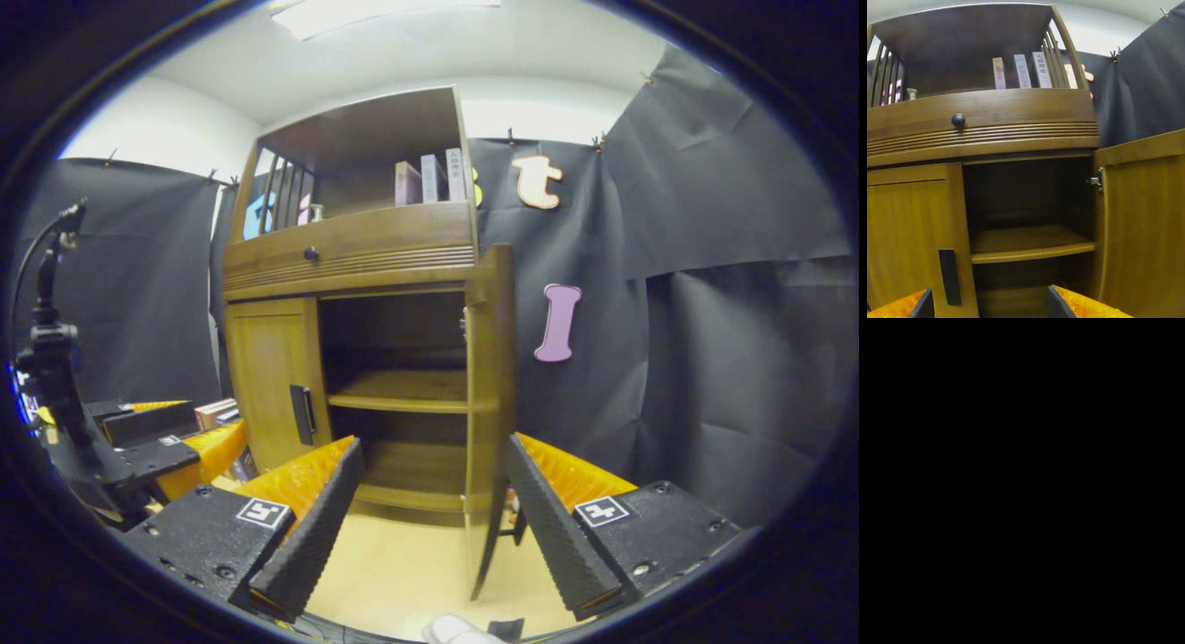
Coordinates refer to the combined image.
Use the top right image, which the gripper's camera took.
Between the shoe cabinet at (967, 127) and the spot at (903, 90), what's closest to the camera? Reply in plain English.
Measured from the camera, the closer of the shoe cabinet at (967, 127) and the spot at (903, 90) is the shoe cabinet at (967, 127).

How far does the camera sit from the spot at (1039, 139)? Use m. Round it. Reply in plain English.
The z-distance from the camera to the spot at (1039, 139) is 0.41m.

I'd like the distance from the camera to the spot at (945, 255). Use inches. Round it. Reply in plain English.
Relative to the camera, the spot at (945, 255) sits at a depth of 13in.

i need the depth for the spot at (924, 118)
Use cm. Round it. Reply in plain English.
The distance between the lens and the spot at (924, 118) is 40cm.

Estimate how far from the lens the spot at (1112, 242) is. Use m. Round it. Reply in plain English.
Seen from the camera, the spot at (1112, 242) lies at a depth of 0.36m.

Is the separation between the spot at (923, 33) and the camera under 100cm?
Yes.

